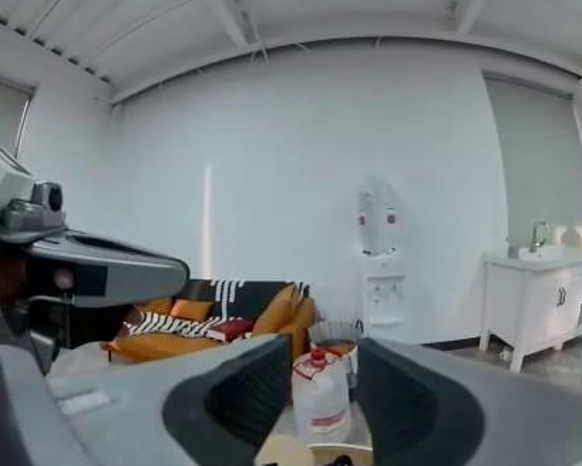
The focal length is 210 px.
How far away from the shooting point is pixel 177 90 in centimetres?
201.3

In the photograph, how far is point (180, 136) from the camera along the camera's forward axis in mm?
1984

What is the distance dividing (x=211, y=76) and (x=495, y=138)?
279.1cm

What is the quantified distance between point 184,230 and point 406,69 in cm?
249.4

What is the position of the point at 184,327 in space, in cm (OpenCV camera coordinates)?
(-78.5, 67.6, 144.6)

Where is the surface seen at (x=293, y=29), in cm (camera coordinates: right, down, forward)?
(-3.2, -180.3, 148.3)

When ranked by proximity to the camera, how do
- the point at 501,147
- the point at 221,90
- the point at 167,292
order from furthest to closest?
the point at 221,90 > the point at 501,147 > the point at 167,292

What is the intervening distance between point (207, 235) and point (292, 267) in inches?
32.42

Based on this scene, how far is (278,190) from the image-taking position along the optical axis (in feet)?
5.680

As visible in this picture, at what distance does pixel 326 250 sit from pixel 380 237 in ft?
1.483

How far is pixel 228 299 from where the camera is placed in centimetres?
174.9

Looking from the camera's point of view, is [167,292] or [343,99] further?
[343,99]

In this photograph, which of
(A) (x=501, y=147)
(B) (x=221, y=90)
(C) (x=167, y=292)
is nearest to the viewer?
(C) (x=167, y=292)

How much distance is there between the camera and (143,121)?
212.9 centimetres

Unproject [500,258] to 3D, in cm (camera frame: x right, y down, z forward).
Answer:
(151.3, 20.1, 113.9)

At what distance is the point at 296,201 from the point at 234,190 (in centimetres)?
56.6

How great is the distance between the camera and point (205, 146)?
1.905m

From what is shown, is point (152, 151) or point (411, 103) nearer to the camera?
point (411, 103)

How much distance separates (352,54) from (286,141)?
1035 mm

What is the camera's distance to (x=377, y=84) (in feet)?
4.945

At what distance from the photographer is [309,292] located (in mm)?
1684

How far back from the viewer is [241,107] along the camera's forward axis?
1.813 m

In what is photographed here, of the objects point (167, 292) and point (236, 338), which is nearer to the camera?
point (167, 292)
